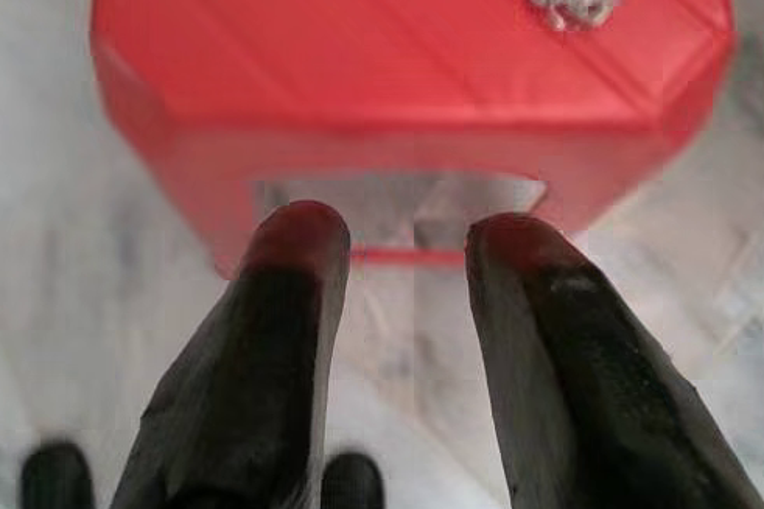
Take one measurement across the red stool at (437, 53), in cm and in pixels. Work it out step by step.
Physical size: about 26.1 cm
Edge pixels: (92, 53), (728, 53)
Size in pixels = 728 - 92 = 636 px
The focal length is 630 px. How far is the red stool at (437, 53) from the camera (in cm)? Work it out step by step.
Depth = focal length * physical size / size in pixels = 630 * 26.1 / 636 = 25.9 cm
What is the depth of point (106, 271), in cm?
66.8
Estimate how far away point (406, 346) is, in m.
0.659
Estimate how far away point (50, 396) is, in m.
0.645
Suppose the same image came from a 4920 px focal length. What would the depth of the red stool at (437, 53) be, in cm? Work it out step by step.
Depth = focal length * physical size / size in pixels = 4920 * 26.1 / 636 = 201.9 cm
